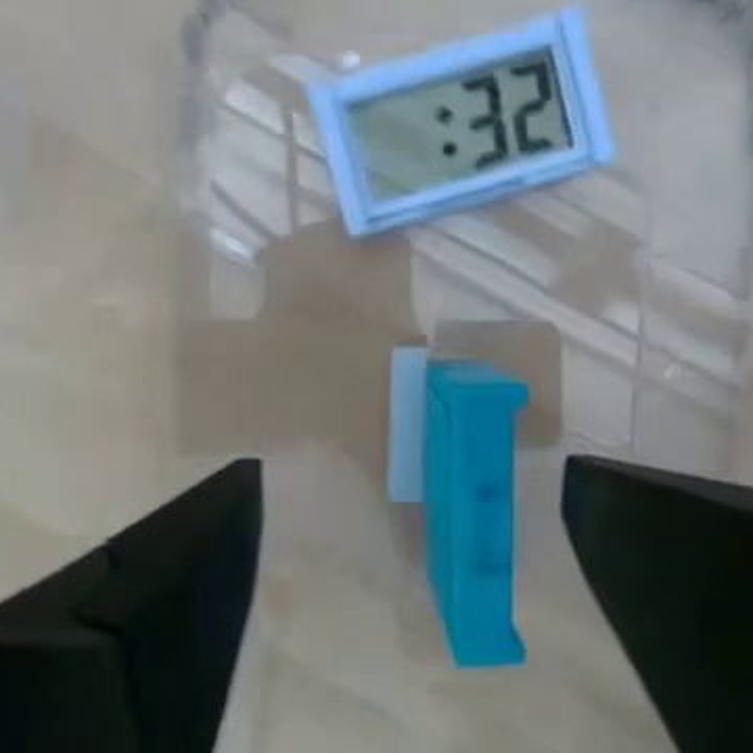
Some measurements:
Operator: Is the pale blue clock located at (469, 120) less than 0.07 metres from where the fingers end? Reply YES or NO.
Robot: NO
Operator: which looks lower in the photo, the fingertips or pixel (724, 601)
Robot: Pixel (724, 601)
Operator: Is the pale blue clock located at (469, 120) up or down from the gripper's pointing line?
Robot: Up
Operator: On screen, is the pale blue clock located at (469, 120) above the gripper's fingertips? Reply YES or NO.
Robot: YES
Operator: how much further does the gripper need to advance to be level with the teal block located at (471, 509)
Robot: 0.028 metres
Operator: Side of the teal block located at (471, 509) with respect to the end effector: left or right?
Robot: Right
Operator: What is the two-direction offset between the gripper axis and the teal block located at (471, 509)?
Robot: Right by 0.013 metres, down by 0.021 metres
